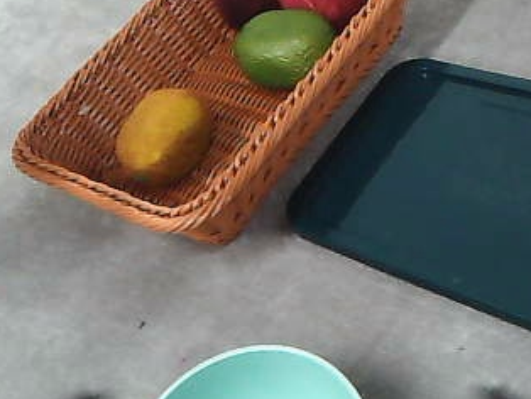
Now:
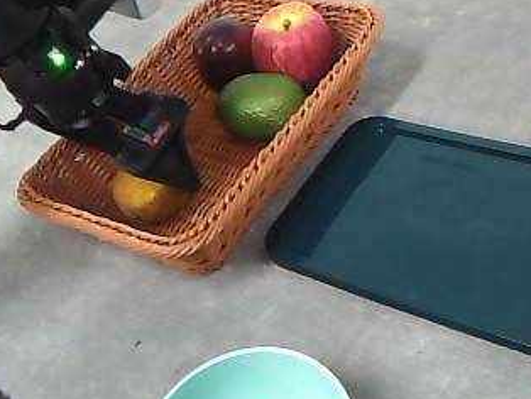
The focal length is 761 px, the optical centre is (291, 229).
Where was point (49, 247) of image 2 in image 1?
[54, 211]
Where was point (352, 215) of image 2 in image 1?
[387, 178]
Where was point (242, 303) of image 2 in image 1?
[258, 281]
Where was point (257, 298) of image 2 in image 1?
[275, 276]
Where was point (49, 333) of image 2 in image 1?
[49, 311]
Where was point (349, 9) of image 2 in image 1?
out of view
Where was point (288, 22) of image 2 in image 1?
out of view
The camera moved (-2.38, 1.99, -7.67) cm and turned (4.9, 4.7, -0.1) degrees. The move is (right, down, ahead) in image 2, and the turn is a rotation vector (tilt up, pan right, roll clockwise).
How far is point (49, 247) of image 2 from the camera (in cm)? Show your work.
In image 1: (54, 211)
Lens distortion: small
With the camera's turn undone = (54, 211) rotated by (-4.9, -4.7, 0.1) degrees = (-17, 276)
Shift in x = -17 − 49 = -66 px
Pixels from centre = -17 − 291 = -308 px
Depth = (focal length × move right − pixels from centre × move ahead) / shift = (761 × (-2.38) − (-308) × (-7.67)) / (-66) = (-1811.18 − 2362.36) / (-66) = -4173.54 / (-66) = 63.2 cm
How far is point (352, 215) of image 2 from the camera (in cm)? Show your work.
In image 1: (387, 178)
Lens distortion: small
With the camera's turn undone = (387, 178) rotated by (-4.9, -4.7, 0.1) degrees = (324, 243)
Shift in x = 324 − 352 = -28 px
Pixels from centre = 324 − 291 = 33 px
Depth = (focal length × move right − pixels from centre × move ahead) / shift = (761 × (-2.38) − 33 × (-7.67)) / (-28) = (-1811.18 − (-253.11)) / (-28) = -1558.07 / (-28) = 55.6 cm
